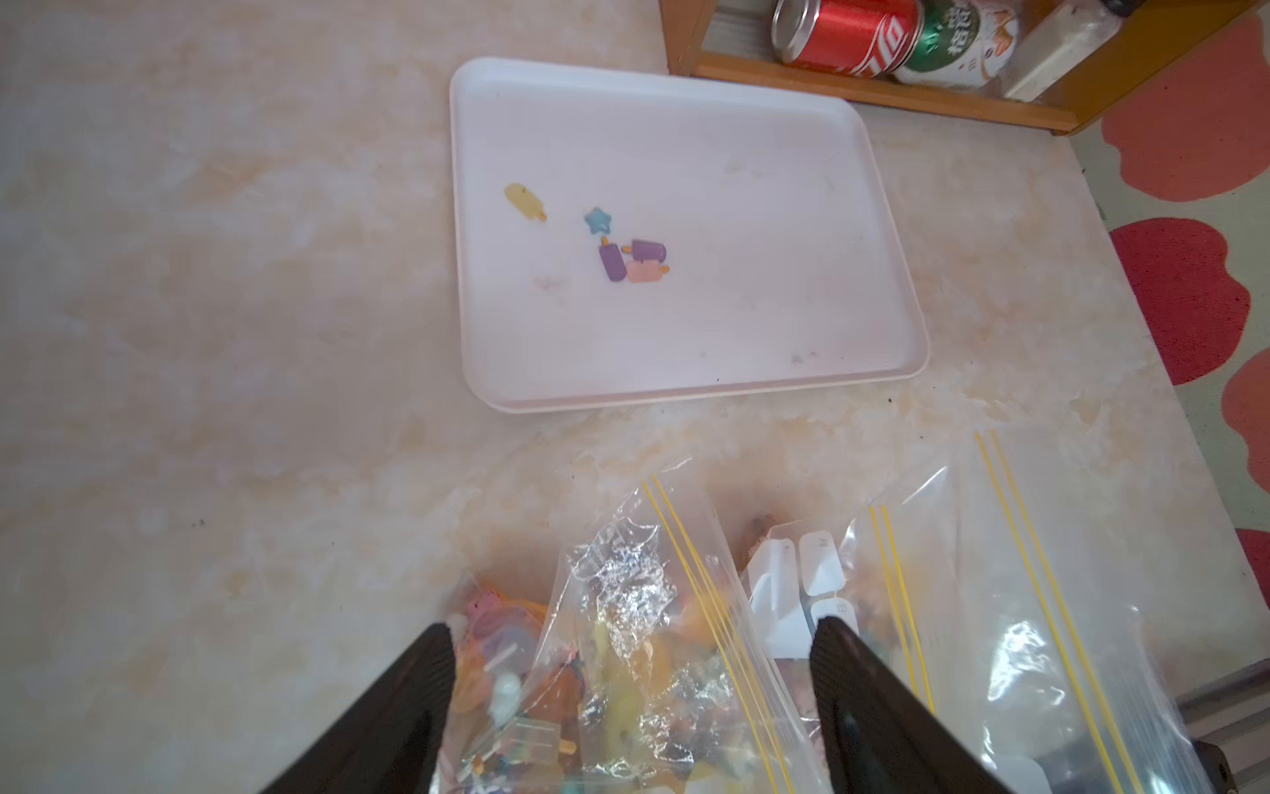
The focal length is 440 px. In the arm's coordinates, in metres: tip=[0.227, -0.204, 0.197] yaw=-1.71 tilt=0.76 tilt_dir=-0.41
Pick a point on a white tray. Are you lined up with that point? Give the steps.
White tray: at (725, 172)
Where the gripper would land, going straight down: (565, 573)
Error right in the image ≈ 0.139 m
Error up in the image ≈ 0.295 m
Image right, in the arm's axes = (cos(yaw), sin(yaw)) = (cos(-1.71), sin(-1.71)) = (-0.139, -0.990)
Image up, in the arm's axes = (-sin(yaw), cos(yaw)) = (0.990, -0.139)
Move = error right · image right + error up · image up = 0.139 · (-0.139, -0.990) + 0.295 · (0.990, -0.139) = (0.273, -0.179) m
New position = tip + move = (0.227, -0.204) + (0.273, -0.179) = (0.500, -0.383) m
Length of the move = √(0.273² + (-0.179)²) = 0.326 m
Lined up (within 0.02 m)? 0.326 ≥ 0.02, so no
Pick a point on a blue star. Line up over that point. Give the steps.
Blue star: at (597, 219)
Where the gripper would land, going straight down: (565, 573)
Error right in the image ≈ 0.028 m
Error up in the image ≈ 0.233 m
Image right, in the arm's axes = (cos(yaw), sin(yaw)) = (cos(-1.71), sin(-1.71)) = (-0.139, -0.990)
Image up, in the arm's axes = (-sin(yaw), cos(yaw)) = (0.990, -0.139)
Move = error right · image right + error up · image up = 0.028 · (-0.139, -0.990) + 0.233 · (0.990, -0.139) = (0.227, -0.060) m
New position = tip + move = (0.227, -0.204) + (0.227, -0.060) = (0.454, -0.264) m
Length of the move = √(0.227² + (-0.060)²) = 0.235 m
Lined up before moving (within 0.02 m)? 0.235 ≥ 0.02, so no
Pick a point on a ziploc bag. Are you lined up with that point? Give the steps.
Ziploc bag: at (655, 699)
Where the gripper would land, going straight down: (565, 573)
Error right in the image ≈ 0.039 m
Error up in the image ≈ -0.047 m
Image right, in the arm's axes = (cos(yaw), sin(yaw)) = (cos(-1.71), sin(-1.71)) = (-0.139, -0.990)
Image up, in the arm's axes = (-sin(yaw), cos(yaw)) = (0.990, -0.139)
Move = error right · image right + error up · image up = 0.039 · (-0.139, -0.990) + (-0.047) · (0.990, -0.139) = (-0.052, -0.032) m
New position = tip + move = (0.227, -0.204) + (-0.052, -0.032) = (0.175, -0.236) m
Length of the move = √((-0.052)² + (-0.032)²) = 0.061 m
Lined up (within 0.02 m)? 0.061 ≥ 0.02, so no
